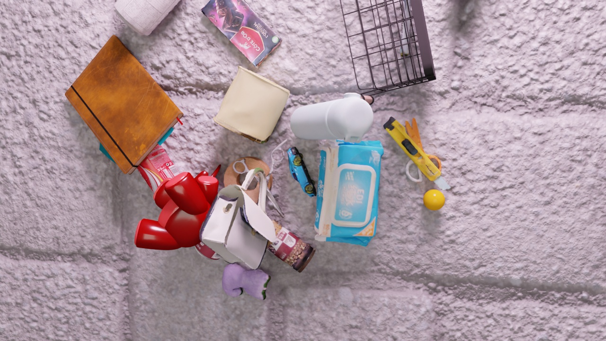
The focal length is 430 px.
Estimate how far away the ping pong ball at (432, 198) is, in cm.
82.8
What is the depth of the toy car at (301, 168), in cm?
84.3
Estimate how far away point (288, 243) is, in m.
0.83
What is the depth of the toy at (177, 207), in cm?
79.7
